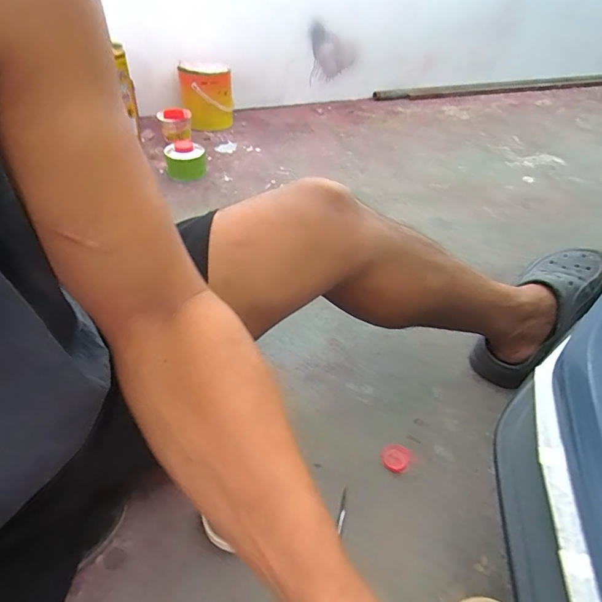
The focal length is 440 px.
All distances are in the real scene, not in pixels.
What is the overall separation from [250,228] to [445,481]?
1.269 feet

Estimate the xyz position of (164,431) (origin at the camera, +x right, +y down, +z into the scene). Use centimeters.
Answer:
(-8.7, 8.4, 28.2)

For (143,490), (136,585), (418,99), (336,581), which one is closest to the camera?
(336,581)

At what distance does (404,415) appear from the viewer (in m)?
0.607

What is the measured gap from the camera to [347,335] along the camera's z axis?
0.717 metres

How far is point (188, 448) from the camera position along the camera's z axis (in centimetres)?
27.2

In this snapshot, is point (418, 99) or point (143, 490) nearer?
point (143, 490)

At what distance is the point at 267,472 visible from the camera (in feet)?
0.835

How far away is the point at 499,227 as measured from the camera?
98.4 centimetres

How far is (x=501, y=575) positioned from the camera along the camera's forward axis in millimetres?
466

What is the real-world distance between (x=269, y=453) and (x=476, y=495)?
382 millimetres

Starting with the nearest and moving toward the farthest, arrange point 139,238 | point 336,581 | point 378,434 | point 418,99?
point 336,581 < point 139,238 < point 378,434 < point 418,99

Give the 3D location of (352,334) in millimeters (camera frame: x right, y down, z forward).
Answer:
(84, 55, 720)

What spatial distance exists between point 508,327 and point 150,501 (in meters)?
0.516

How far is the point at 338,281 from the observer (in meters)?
0.491

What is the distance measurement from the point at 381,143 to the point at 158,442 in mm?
1225

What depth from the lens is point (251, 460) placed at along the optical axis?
25.7 centimetres

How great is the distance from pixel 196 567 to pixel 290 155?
1.051 m

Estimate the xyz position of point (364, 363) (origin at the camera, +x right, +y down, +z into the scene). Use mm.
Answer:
(97, 95, 672)

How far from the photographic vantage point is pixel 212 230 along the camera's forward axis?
45.6 cm

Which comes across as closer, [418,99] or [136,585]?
[136,585]

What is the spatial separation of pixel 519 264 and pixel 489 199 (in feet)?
0.887

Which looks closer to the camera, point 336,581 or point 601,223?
point 336,581
